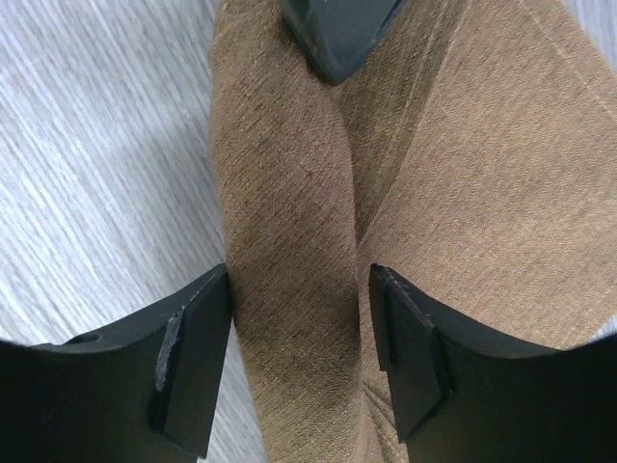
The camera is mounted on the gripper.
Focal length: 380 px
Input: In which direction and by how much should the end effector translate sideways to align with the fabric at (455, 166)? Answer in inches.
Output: Roughly 2.6in right for the fabric at (455, 166).
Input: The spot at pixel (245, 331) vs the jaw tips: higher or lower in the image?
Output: The spot at pixel (245, 331) is lower in the image.
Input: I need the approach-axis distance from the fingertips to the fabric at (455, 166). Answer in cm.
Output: Something like 4.4cm.
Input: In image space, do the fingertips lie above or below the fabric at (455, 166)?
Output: In the camera image, the fingertips are below the fabric at (455, 166).
